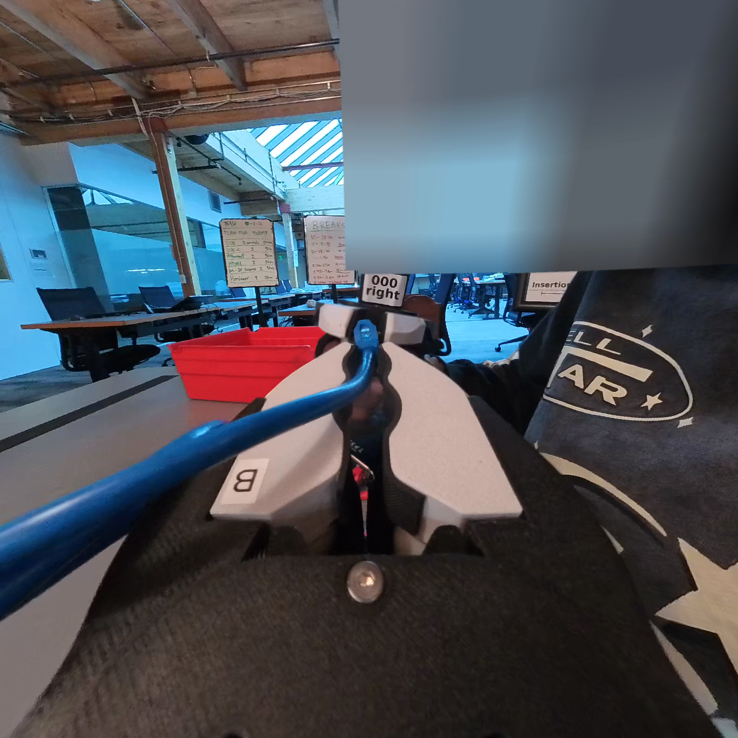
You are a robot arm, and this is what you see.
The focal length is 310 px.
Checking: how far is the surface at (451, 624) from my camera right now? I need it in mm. 45
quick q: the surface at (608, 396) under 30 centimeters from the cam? Yes.
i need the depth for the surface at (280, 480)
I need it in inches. 2.7
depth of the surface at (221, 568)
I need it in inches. 2.1
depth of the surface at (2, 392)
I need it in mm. 3264
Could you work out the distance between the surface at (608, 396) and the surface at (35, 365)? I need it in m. 6.000
